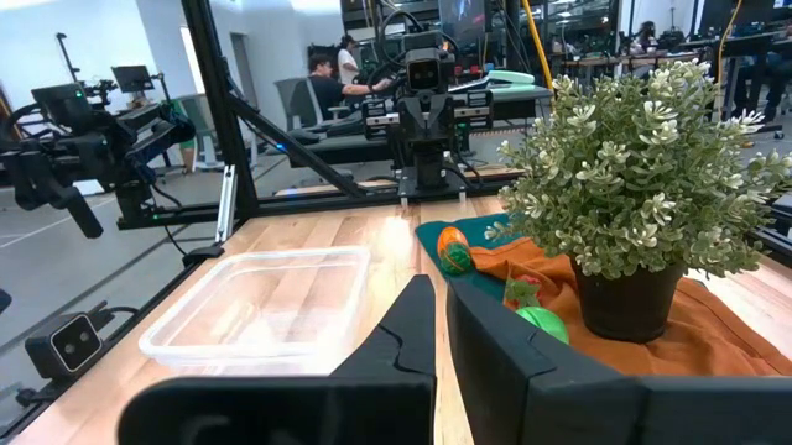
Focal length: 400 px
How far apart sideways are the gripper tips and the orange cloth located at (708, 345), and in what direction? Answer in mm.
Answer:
Right: 238 mm.
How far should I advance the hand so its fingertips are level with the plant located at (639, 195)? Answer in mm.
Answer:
155 mm.
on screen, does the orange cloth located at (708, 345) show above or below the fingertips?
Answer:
Below.
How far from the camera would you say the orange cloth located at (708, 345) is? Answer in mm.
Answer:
313 mm.
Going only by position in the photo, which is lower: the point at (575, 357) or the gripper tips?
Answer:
The point at (575, 357).
